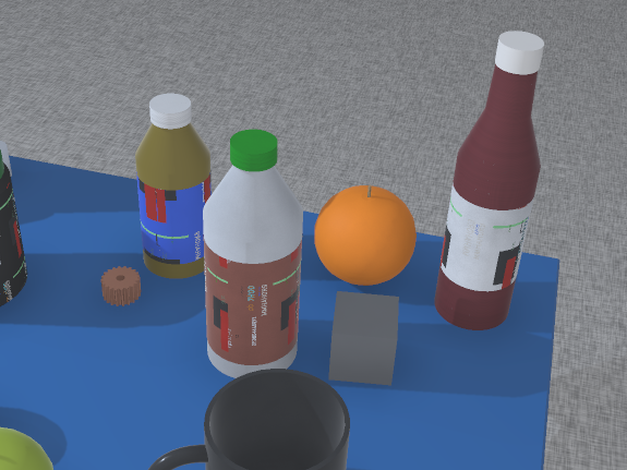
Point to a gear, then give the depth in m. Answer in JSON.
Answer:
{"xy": [121, 286], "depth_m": 0.734}

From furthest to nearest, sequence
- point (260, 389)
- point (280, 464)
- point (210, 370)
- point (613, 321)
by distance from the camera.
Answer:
1. point (613, 321)
2. point (210, 370)
3. point (280, 464)
4. point (260, 389)

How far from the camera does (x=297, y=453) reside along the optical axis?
613 mm

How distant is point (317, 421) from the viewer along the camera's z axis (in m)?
0.59

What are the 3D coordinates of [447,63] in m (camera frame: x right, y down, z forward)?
(0.385, -0.492, 2.714)

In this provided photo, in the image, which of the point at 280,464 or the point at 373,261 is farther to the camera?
the point at 373,261

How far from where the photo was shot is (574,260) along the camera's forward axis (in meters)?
2.00

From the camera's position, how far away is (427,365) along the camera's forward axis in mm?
701

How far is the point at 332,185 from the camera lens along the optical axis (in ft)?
7.17

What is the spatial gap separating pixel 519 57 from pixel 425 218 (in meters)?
1.50

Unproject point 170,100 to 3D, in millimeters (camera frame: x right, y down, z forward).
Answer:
(-105, -99, 708)

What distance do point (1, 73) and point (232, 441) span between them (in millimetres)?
2159

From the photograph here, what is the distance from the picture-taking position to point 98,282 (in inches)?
29.98

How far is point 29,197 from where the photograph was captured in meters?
0.85

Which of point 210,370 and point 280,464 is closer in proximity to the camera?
point 280,464

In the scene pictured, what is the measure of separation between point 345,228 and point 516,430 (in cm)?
19.7

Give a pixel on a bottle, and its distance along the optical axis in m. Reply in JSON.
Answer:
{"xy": [492, 193], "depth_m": 0.658}

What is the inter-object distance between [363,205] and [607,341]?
1.21 metres

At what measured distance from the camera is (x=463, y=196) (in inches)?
26.53

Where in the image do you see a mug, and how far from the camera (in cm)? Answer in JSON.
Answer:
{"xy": [268, 442], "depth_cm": 61.0}
